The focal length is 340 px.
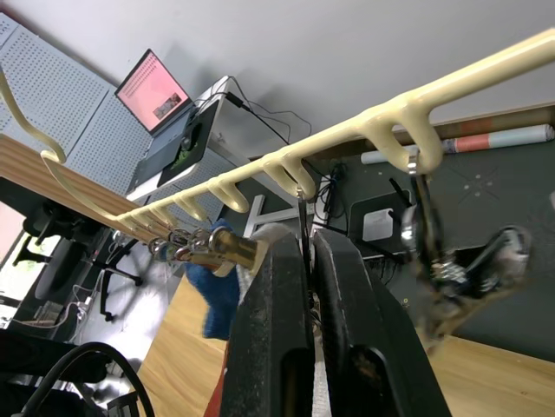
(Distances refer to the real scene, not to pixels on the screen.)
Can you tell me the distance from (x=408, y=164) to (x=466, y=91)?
0.99 inches

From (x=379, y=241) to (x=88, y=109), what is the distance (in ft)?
4.562

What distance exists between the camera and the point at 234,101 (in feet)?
3.593

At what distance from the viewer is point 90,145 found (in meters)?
1.551

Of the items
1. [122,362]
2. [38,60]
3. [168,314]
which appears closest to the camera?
[122,362]

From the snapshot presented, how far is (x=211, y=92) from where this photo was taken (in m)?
1.151

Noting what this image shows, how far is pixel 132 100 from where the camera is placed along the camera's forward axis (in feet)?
4.407

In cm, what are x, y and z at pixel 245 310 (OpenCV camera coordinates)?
(-0.7, 2.1, 6.9)

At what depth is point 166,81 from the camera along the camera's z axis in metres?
1.211

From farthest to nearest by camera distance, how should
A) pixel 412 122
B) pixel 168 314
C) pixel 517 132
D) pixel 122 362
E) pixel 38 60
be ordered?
pixel 38 60, pixel 517 132, pixel 168 314, pixel 122 362, pixel 412 122

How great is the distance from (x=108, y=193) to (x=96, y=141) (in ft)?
4.496

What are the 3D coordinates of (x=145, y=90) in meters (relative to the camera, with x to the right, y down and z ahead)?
(-0.507, -0.441, 1.284)

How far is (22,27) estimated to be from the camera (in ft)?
4.676

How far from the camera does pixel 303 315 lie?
0.212ft

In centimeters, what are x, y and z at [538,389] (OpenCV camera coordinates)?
(18.5, 13.0, 24.0)

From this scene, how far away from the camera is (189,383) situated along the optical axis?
480 mm

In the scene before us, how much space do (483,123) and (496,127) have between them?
0.042 meters

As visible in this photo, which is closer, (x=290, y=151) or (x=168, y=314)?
(x=290, y=151)

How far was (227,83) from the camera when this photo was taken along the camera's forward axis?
3.597 ft

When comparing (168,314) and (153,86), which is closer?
(168,314)

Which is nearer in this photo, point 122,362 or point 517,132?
point 122,362

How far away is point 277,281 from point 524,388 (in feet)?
0.900

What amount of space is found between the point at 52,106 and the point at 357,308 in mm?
1771
